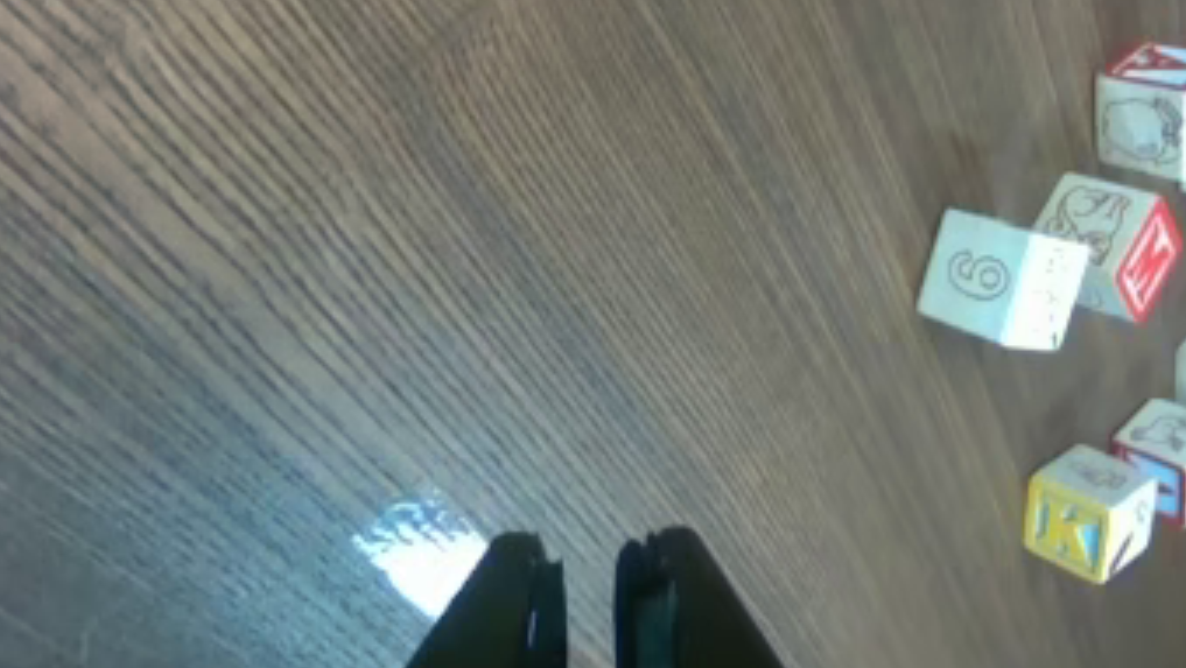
1. Please tell me the depth of the white cube at (1002,278) as seen from the camera. Report lengths in cm. No need to be exact.
roughly 29 cm
2. How much is the width of the white cube at (1002,278)? Report lengths in cm. No need to be exact.
roughly 4 cm
3. Before the grasp: does the pale cube at (1086,526) fit within a 9 cm grip aperture?
yes
